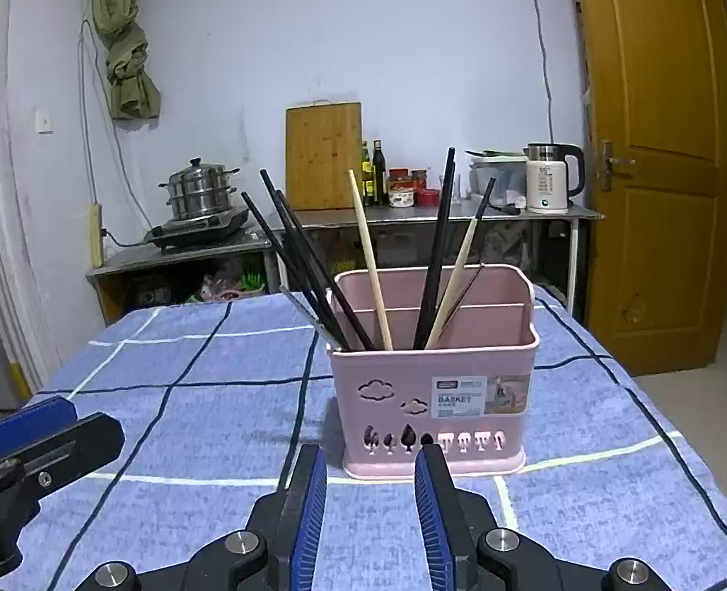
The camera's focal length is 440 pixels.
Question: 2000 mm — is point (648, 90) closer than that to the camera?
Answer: yes

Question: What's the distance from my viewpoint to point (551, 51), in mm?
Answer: 1536 mm

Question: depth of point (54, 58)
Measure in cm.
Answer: 108.6 cm

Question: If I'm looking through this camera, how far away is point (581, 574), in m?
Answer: 0.063 m

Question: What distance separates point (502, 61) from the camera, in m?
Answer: 1.569 m

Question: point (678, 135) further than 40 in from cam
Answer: yes

